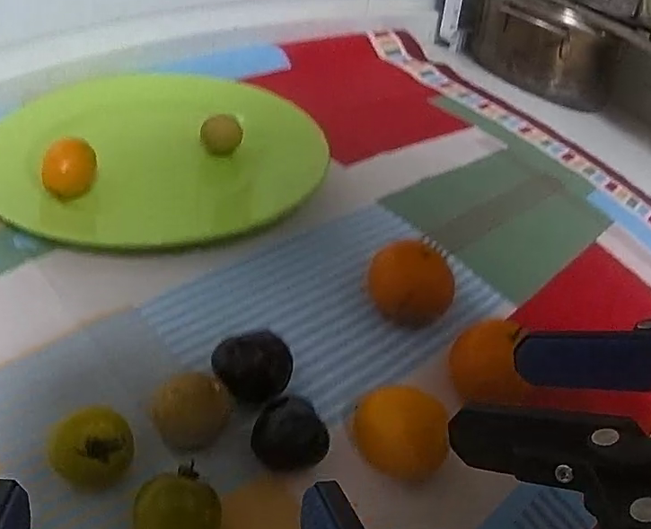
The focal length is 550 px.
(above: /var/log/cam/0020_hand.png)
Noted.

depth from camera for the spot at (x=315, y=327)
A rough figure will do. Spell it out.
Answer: Twenty-five centimetres.
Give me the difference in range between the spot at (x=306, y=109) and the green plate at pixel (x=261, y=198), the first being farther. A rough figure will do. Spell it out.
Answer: Thirteen centimetres.
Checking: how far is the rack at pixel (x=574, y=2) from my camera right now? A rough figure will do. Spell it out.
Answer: Fifty-two centimetres.
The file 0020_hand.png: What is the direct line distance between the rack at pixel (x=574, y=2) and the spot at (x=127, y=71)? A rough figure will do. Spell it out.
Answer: Forty-eight centimetres.
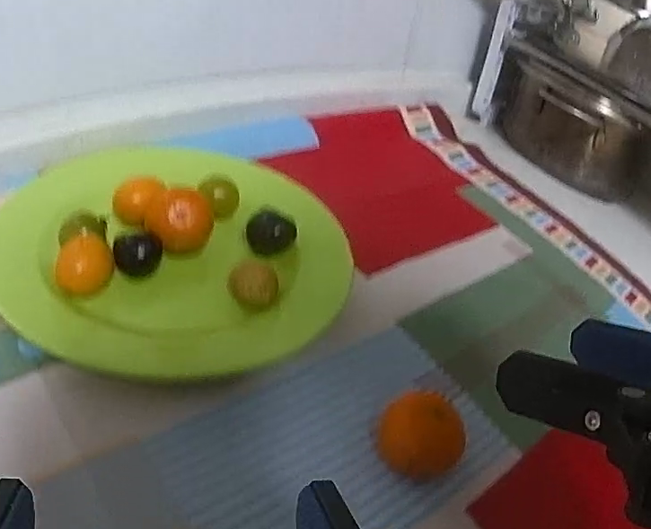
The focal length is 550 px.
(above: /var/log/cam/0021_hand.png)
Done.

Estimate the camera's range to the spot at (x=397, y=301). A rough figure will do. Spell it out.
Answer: Thirty-four centimetres.
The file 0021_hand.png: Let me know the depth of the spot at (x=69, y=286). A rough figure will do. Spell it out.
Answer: Twenty-six centimetres.
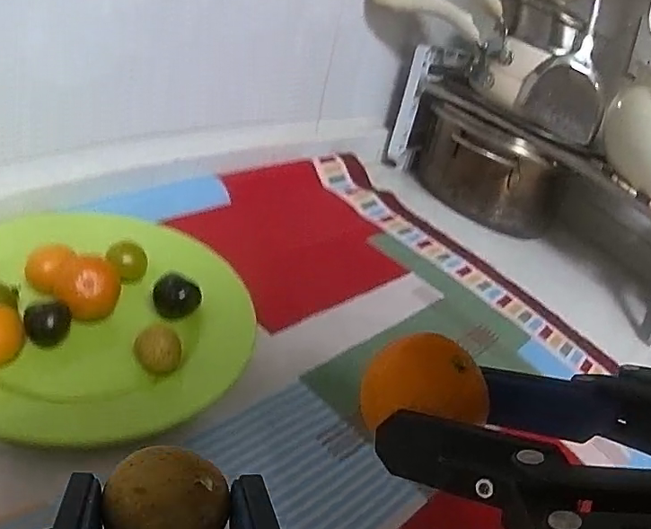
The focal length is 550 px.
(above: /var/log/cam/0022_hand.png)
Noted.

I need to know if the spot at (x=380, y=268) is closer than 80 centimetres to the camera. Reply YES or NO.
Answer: YES.
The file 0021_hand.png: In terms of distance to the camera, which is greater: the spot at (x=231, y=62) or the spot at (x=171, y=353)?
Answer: The spot at (x=231, y=62).
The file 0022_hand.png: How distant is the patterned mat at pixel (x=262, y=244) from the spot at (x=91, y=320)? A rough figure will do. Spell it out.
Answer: Seventeen centimetres.
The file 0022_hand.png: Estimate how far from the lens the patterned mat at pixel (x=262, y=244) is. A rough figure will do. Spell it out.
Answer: Forty-five centimetres.
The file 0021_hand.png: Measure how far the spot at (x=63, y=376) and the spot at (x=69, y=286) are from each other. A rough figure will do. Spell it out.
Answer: Five centimetres.
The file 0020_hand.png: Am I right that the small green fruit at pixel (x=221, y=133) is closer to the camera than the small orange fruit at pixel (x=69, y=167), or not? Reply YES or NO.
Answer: NO.
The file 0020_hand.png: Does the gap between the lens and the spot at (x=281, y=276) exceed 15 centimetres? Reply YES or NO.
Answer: YES.
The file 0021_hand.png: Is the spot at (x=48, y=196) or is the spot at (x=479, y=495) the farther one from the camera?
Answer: The spot at (x=48, y=196).
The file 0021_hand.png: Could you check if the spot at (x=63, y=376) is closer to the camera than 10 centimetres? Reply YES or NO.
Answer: NO.
